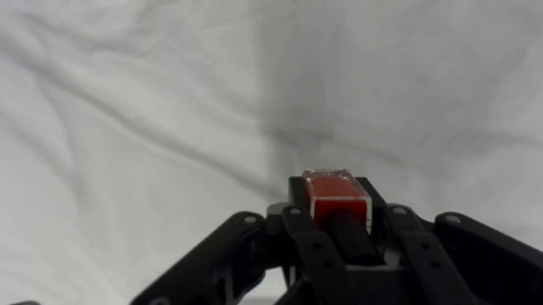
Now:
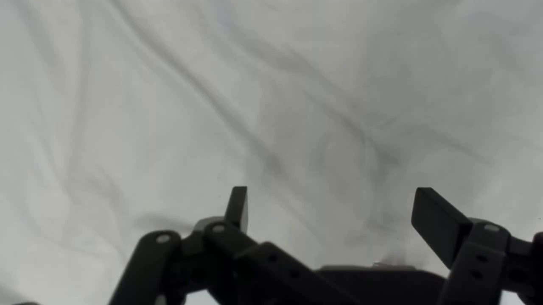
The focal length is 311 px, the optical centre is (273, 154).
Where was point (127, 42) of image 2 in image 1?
[135, 144]
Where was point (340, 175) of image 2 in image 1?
hidden
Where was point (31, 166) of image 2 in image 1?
[86, 282]
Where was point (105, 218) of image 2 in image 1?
out of view
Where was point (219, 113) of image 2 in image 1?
[243, 183]
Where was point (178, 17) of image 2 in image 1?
[174, 105]
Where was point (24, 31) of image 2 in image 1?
[43, 163]
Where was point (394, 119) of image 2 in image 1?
[429, 134]
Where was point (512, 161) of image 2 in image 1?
out of view
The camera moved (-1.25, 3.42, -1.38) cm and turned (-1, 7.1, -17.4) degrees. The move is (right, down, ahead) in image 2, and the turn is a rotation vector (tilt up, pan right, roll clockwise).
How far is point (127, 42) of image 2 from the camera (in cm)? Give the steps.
Match in image 1: (135, 144)
Lens distortion: small
Without the rotation = (135, 144) rotated by (1, -7.1, 17.4) degrees = (97, 88)
Parallax in y = 88 - 42 = 46 px
Pixels from centre = 88 - 154 = -66 px
Depth = (focal length * move down - pixels from centre * move ahead) / parallax = (311 * 3.42 - (-66) * (-1.38)) / 46 = (1063.62 - 91.08) / 46 = 972.54 / 46 = 21.1 cm
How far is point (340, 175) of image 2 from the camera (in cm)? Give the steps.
Match in image 1: hidden, so can't triangulate
Depth ≈ 23.0 cm
